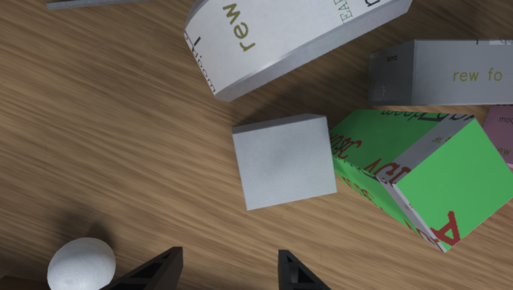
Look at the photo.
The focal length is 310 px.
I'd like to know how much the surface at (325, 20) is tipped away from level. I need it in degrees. 6
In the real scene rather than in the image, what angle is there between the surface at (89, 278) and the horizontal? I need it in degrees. 36
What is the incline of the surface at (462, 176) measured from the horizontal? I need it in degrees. 0
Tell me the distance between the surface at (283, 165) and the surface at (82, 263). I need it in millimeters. 108
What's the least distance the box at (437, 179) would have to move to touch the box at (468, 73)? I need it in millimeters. 6
